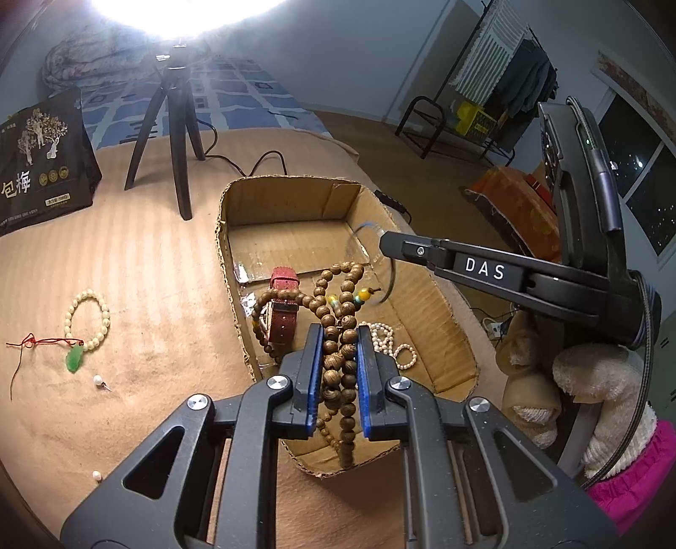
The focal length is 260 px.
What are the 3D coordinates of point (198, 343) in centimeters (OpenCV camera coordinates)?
(-11.9, 6.6, 19.2)

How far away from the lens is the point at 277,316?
179 millimetres

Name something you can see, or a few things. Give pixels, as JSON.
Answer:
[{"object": "fuzzy cream glove", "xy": [600, 380]}]

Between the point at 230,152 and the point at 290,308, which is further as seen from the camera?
the point at 230,152

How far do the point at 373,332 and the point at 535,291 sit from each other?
182 millimetres

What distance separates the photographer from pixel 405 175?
1.355m

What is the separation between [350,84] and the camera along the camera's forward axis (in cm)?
151.2

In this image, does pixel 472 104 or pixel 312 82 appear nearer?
pixel 312 82

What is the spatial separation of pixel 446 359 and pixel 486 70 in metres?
2.045

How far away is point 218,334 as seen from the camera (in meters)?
0.204

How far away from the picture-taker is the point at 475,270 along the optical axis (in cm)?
9.8

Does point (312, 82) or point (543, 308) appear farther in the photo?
point (312, 82)

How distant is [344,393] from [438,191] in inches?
58.34

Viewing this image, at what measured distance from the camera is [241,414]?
6.1 centimetres

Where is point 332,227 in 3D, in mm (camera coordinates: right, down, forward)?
(-8, -49, 328)

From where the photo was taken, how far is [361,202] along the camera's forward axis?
315 millimetres

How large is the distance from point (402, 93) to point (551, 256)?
1.612 meters

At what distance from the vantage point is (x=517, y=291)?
82mm
